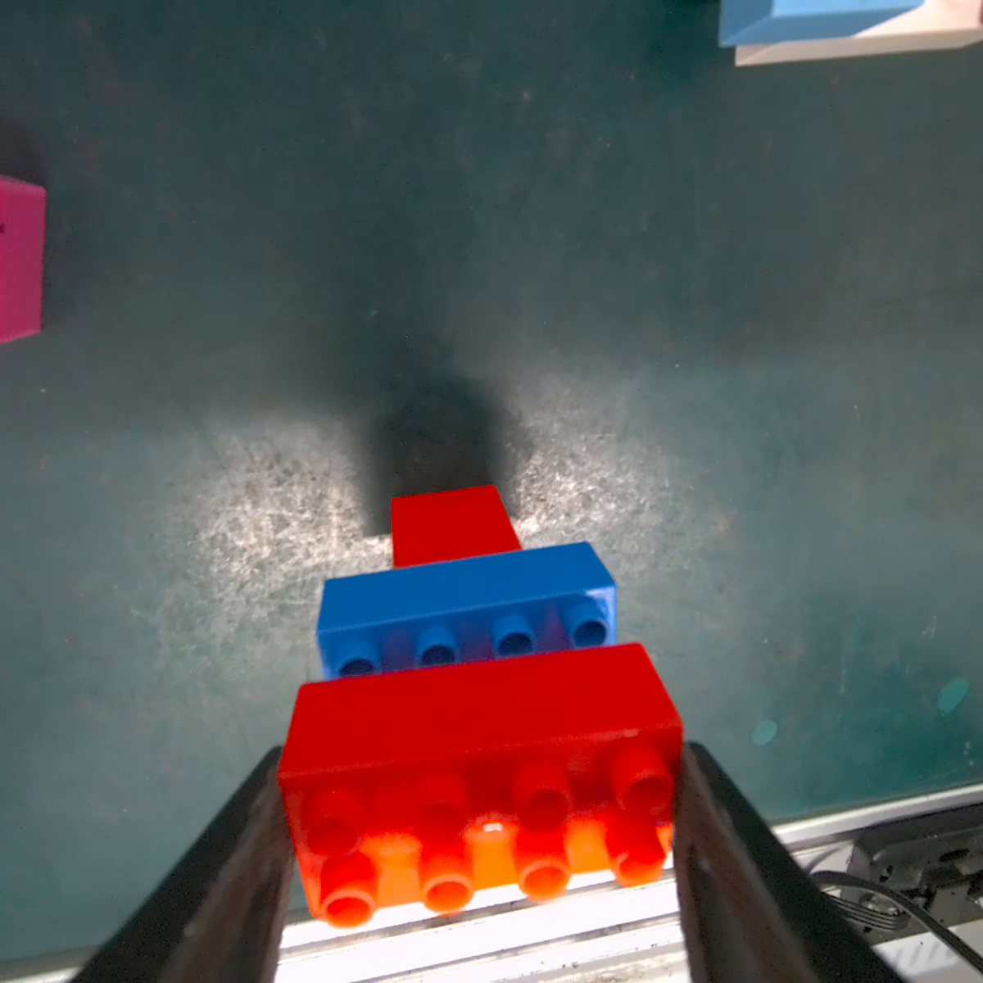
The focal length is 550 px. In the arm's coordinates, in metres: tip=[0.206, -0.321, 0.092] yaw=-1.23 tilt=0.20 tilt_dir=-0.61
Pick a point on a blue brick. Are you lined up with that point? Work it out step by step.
Blue brick: pixel (520, 602)
Going straight down, the gripper lands at: (479, 791)
Offset right in the picture ≈ 0.010 m
Offset up in the picture ≈ 0.026 m
Picture right, in the arm's axes = (cos(yaw), sin(yaw)) = (cos(-1.23), sin(-1.23)) = (0.334, -0.942)
Picture up, in the arm's axes = (-sin(yaw), cos(yaw)) = (0.942, 0.334)
Move = offset right × picture right + offset up × picture up = 0.010 × (0.334, -0.942) + 0.026 × (0.942, 0.334) = (0.028, -0.001) m
Goal = tip + move = (0.206, -0.321) + (0.028, -0.001) = (0.234, -0.322) m
Distance to move = √(0.028² + (-0.001)²) = 0.028 m
Lined up (within 0.02 m)? 0.028 ≥ 0.02, so no
